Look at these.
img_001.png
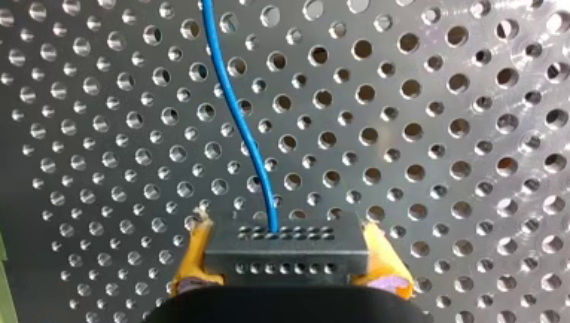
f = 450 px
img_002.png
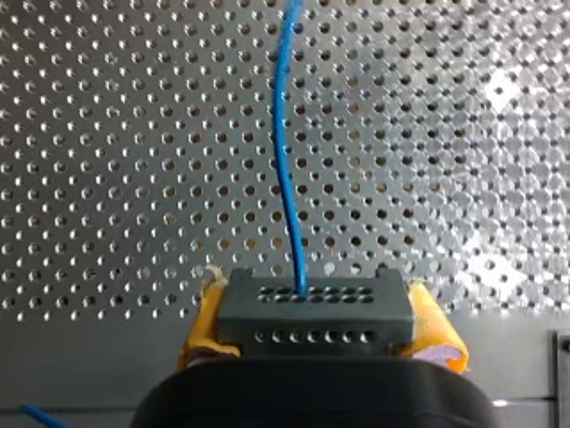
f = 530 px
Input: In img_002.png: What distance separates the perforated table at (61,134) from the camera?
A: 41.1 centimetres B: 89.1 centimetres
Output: A
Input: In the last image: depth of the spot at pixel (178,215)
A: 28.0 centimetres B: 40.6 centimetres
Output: B
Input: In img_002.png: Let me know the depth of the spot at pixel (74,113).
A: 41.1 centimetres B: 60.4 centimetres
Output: A
